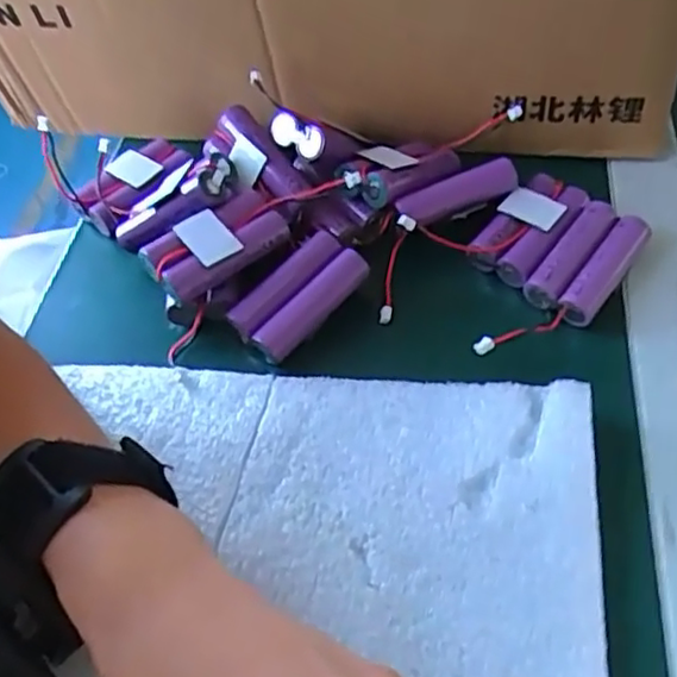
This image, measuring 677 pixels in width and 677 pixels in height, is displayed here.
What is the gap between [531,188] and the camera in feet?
1.26

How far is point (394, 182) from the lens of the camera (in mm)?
375

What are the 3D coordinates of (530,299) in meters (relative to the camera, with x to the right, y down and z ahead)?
(0.095, -0.019, 0.363)

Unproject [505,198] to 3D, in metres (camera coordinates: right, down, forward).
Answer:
(0.087, -0.073, 0.382)

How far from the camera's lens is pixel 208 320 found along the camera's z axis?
14.67 inches

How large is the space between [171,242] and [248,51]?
0.11 metres

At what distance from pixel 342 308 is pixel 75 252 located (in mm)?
169

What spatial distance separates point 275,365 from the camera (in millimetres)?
358

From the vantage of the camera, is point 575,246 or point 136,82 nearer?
point 575,246

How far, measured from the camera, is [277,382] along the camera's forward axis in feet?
1.12

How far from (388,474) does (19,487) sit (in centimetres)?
13.5

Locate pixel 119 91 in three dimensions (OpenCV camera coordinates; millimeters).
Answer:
(-123, -140, 428)

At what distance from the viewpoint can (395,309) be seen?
1.211 feet

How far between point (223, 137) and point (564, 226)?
0.18 meters

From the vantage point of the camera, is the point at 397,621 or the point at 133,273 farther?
the point at 133,273

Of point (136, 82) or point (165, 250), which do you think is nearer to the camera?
point (165, 250)

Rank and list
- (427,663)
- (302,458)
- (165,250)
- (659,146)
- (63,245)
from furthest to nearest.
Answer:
(63,245) > (659,146) > (165,250) > (302,458) > (427,663)

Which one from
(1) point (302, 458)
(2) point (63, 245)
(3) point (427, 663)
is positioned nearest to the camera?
(3) point (427, 663)

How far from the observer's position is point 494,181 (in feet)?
1.26

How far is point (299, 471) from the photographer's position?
0.31 metres

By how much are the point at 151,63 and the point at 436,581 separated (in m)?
0.31

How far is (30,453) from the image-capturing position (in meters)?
0.25

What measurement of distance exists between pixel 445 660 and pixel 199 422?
0.467ft
